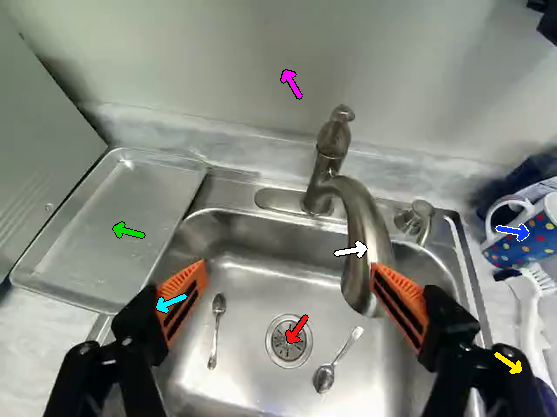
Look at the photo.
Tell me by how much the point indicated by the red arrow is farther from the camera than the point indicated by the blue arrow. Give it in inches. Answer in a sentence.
With the point indicated by the blue arrow set to zero depth, the point indicated by the red arrow sits at 7.5 inches.
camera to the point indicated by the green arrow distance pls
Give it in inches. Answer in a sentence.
Looking through the camera, the point indicated by the green arrow is about 15.9 inches away.
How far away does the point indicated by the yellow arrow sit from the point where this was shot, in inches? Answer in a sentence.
In camera coordinates, the point indicated by the yellow arrow has a depth of 3.4 inches.
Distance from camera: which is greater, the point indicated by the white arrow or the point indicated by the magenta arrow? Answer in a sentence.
Between the point indicated by the white arrow and the point indicated by the magenta arrow, the object deeper in the scene is the point indicated by the magenta arrow.
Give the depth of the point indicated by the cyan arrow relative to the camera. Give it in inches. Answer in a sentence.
The point indicated by the cyan arrow lies at roughly 4.8 inches from the camera.
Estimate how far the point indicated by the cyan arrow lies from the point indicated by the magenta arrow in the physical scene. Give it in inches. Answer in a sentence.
The actual distance between the point indicated by the magenta arrow and the point indicated by the cyan arrow is close to 14.2 inches.
